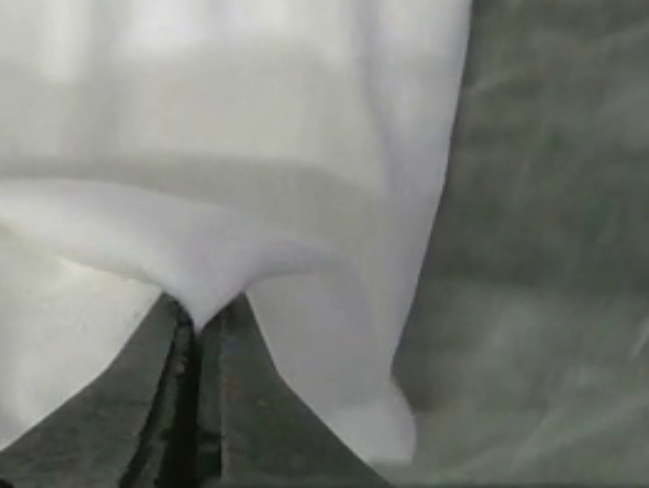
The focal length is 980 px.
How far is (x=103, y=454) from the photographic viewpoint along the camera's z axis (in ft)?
0.274

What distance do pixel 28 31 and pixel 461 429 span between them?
13.0cm

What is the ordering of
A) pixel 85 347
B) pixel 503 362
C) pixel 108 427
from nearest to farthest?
1. pixel 108 427
2. pixel 85 347
3. pixel 503 362

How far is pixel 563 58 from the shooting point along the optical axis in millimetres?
196

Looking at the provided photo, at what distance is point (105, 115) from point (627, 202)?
109 millimetres

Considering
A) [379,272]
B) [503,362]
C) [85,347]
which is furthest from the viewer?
[503,362]

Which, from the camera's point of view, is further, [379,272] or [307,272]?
[379,272]

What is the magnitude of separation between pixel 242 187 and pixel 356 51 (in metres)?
0.035

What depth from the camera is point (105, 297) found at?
0.560 feet

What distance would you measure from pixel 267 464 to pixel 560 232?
0.463 feet

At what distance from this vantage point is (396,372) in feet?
0.735

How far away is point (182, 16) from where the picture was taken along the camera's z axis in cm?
18.2

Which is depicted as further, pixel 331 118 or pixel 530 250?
pixel 530 250

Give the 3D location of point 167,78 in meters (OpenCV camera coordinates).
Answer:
(-0.030, -0.032, 0.186)

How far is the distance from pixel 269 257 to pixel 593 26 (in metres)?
0.082

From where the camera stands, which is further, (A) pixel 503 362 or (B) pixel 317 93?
(A) pixel 503 362

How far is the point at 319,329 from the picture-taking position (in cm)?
18.6

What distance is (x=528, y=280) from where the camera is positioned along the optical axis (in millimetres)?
215

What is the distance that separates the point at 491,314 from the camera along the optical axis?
0.218m

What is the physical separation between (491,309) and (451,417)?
28 mm

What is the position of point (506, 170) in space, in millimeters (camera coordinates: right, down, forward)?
(37, -15, 205)

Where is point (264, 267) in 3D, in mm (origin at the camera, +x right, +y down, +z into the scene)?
(-10, 4, 161)

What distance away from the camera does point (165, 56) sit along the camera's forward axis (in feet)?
0.605
